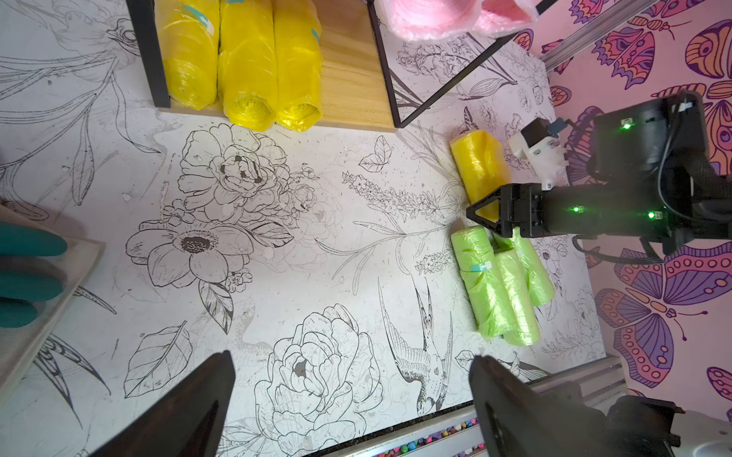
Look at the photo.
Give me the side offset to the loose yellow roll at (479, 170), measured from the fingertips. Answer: Right by 19.9cm
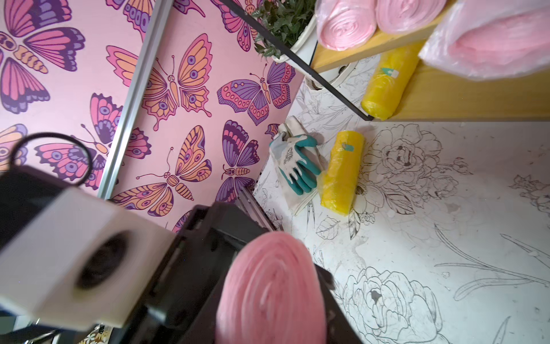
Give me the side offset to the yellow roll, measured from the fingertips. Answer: Right by 17.8cm
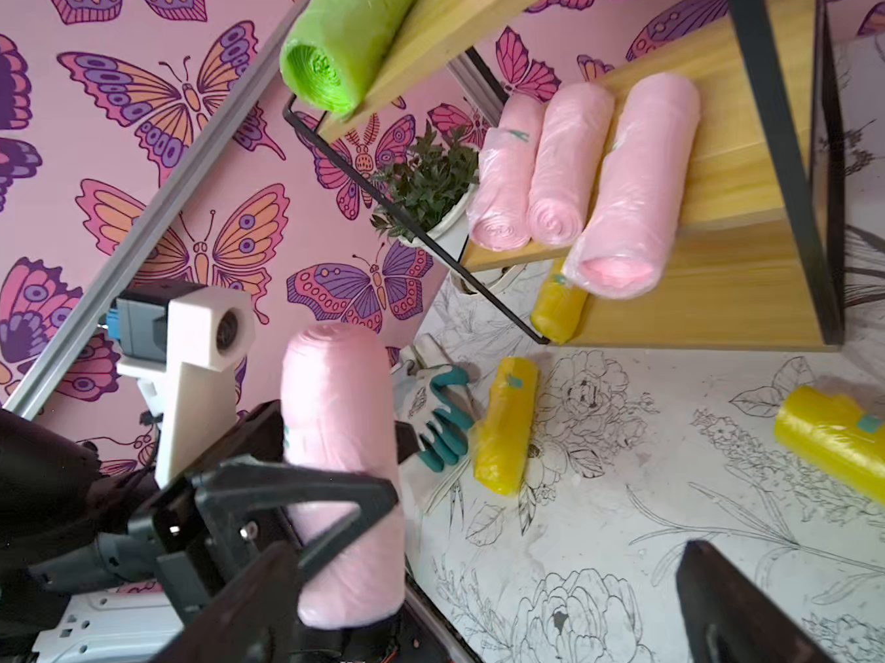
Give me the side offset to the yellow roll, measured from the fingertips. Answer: Right by 7.9cm
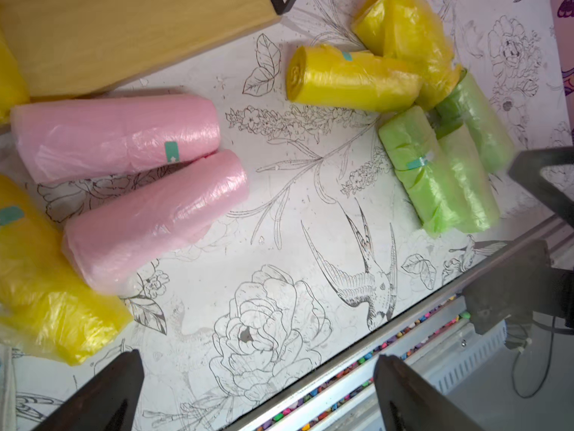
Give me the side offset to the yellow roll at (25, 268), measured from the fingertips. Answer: Left by 15.6cm
